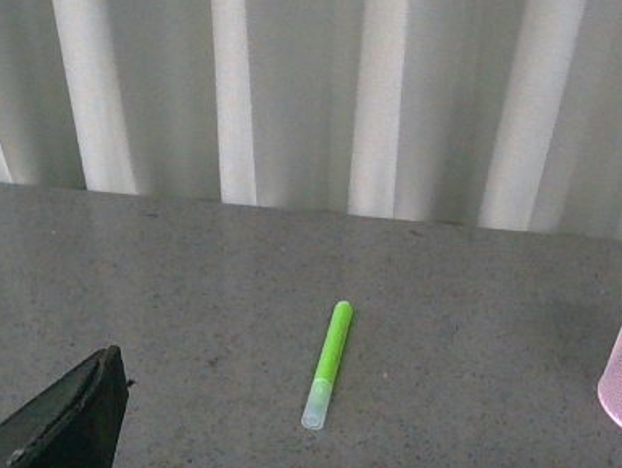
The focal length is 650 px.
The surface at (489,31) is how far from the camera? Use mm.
616

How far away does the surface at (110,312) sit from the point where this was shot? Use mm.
549

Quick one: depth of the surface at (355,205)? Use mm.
717

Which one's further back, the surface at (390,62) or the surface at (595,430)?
surface at (390,62)

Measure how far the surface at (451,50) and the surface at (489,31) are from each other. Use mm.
40

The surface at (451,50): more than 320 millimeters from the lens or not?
yes

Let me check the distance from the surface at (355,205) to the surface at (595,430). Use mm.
351

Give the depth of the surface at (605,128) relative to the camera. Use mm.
651

